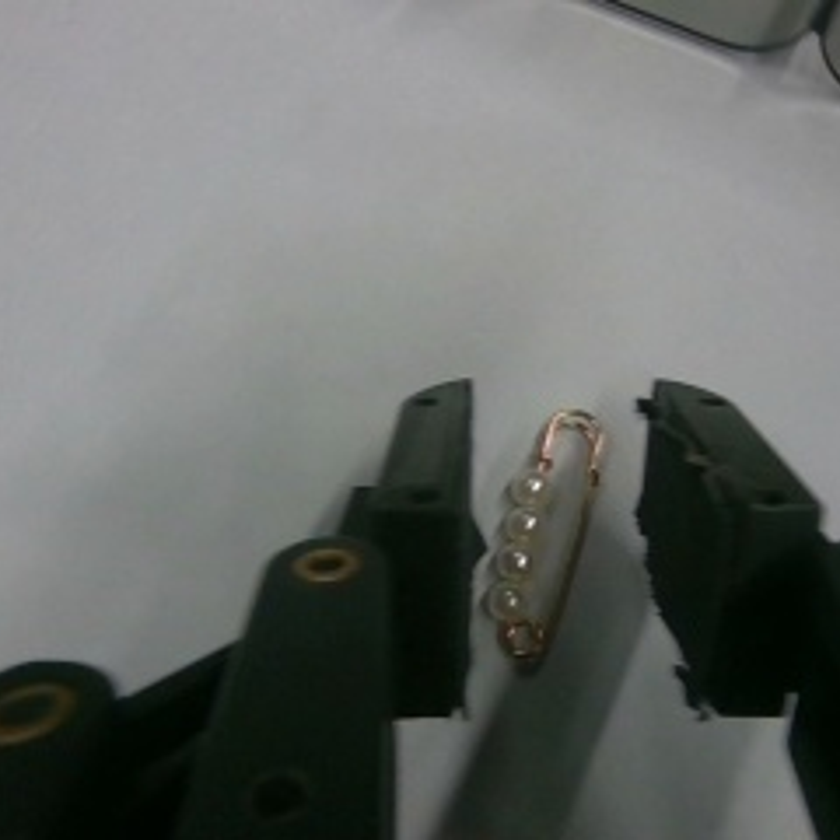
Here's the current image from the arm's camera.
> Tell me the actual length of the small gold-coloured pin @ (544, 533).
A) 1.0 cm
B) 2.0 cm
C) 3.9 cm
C
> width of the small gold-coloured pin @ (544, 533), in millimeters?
13 mm.
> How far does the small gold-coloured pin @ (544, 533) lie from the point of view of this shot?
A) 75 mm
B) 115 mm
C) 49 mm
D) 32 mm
B
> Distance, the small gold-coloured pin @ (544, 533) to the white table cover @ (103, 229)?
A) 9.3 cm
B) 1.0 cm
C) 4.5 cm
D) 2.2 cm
A
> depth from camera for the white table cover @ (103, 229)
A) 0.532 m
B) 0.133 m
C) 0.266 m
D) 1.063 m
B
